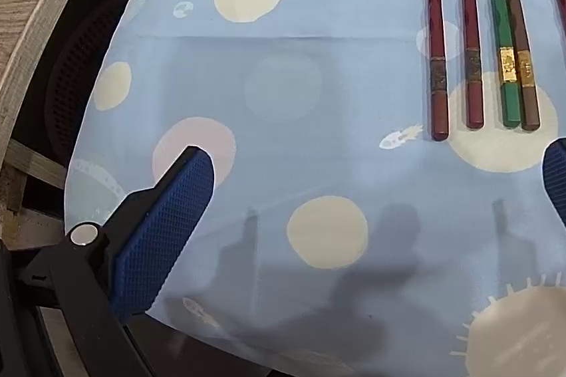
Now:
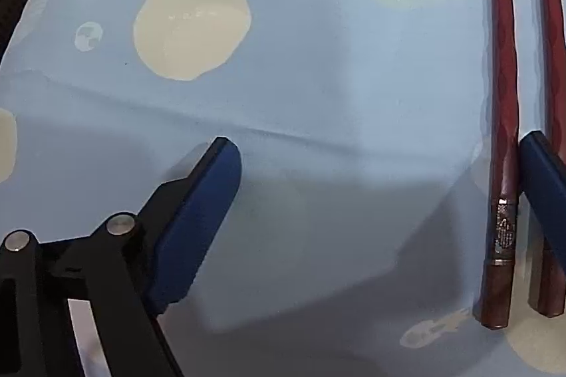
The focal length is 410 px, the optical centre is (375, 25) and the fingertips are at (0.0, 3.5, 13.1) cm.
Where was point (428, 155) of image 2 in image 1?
[388, 38]
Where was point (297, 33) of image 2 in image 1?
out of view
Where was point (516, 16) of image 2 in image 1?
out of view
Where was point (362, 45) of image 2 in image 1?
out of view
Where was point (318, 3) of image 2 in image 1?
out of view
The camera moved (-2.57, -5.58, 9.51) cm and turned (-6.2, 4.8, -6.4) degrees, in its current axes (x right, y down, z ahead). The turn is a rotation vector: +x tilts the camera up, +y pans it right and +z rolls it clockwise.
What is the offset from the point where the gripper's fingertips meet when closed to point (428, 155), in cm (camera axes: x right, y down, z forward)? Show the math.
In image 1: (388, 38)
Lens distortion: small
Corrected for the turn = (388, 38) rotated by (6.2, -4.8, 6.4) degrees = (355, -7)
Disparity in y = -7 - 155 = -162 px
Pixels from centre = -7 - 25 = -32 px
Depth = (focal length * move down - pixels from centre * move ahead) / disparity = (410 * (-5.58) - (-32) * 9.51) / (-162) = (-2287.8 - (-304.32)) / (-162) = -1983.48 / (-162) = 12.2 cm
Right of the camera ~ 1.7 cm
Down from the camera ~ 4.1 cm
Offset = (right, down, depth) - fingertips = (1.7, 4.1, 12.2) - (0.0, 3.5, 13.1) = (1.7, 0.6, -0.9) cm
Would the fingertips close on that exact spot? yes
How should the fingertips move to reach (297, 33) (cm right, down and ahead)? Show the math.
In image 1: out of view, so can't triangulate
Estimated depth ~ 13.8 cm
Right of the camera = (x - centre x) * depth / focal length = (297 - 375) * 13.8 / 410 = -2.6 cm
Down from the camera = (y - centre y) * depth / focal length = (33 - 25) * 13.8 / 410 = 0.3 cm
Offset = (right, down, depth) - fingertips = (-2.6, 0.3, 13.8) - (0.0, 3.5, 13.1) = (-2.6, -3.2, 0.7) cm
Would the fingertips close on that exact spot? no
